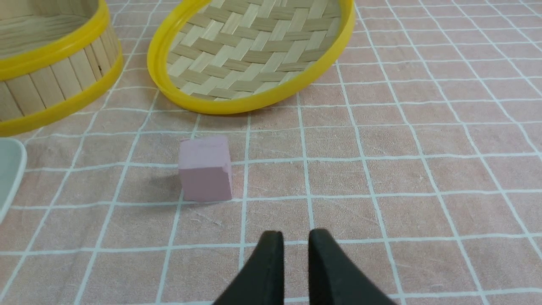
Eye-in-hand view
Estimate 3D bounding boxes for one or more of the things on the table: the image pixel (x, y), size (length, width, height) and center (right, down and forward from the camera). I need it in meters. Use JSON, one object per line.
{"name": "pink cube", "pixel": [205, 167], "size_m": [0.036, 0.033, 0.035], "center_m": [-0.046, 0.014, 0.287]}

